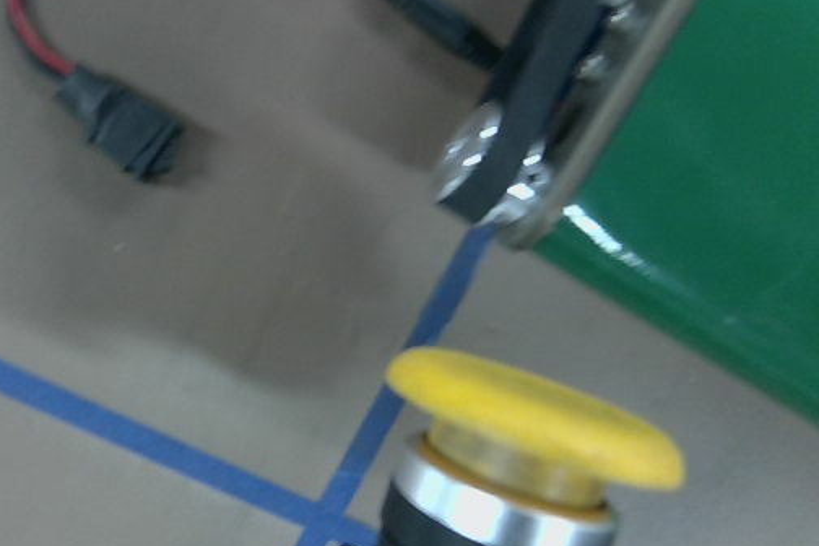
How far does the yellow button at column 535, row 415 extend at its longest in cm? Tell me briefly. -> The physical length of the yellow button at column 535, row 415 comes to roughly 5.0 cm.
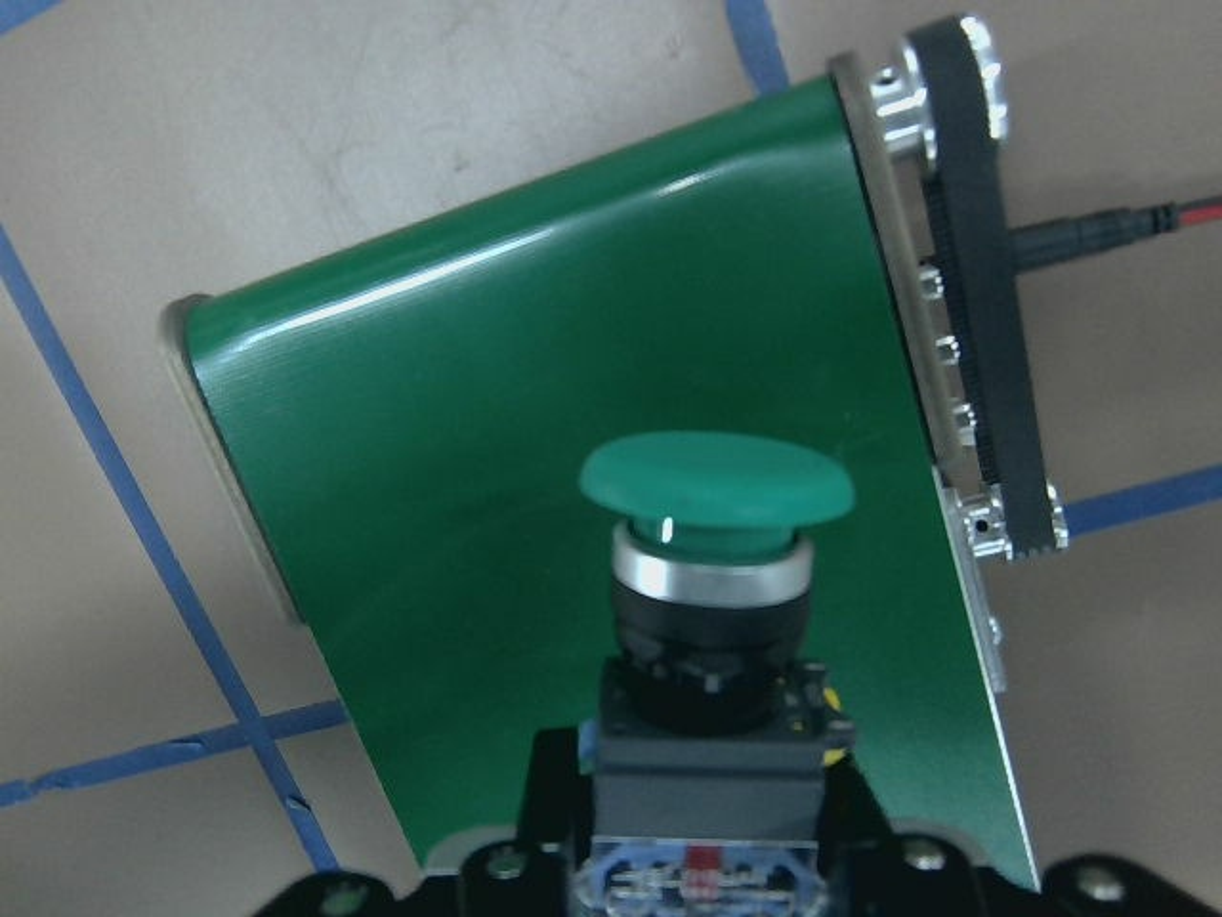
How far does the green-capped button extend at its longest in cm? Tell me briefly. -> The physical length of the green-capped button comes to roughly 4.3 cm.
